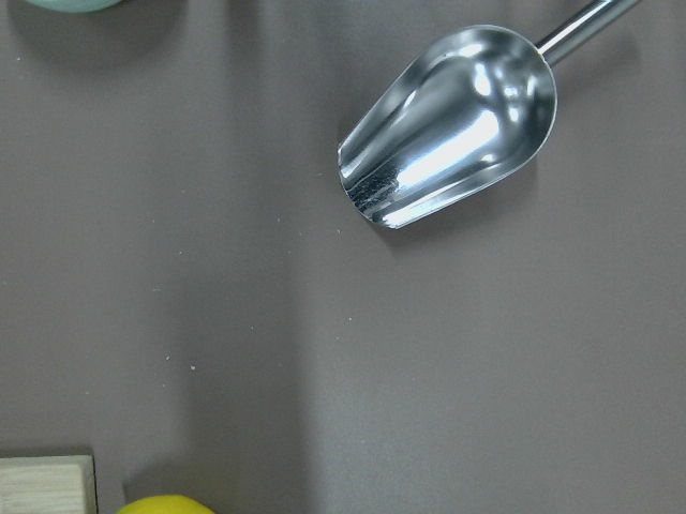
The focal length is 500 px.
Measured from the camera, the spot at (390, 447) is 349 millimetres away.
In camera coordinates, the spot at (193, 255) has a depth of 357 millimetres.
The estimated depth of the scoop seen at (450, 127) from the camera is 324 millimetres.
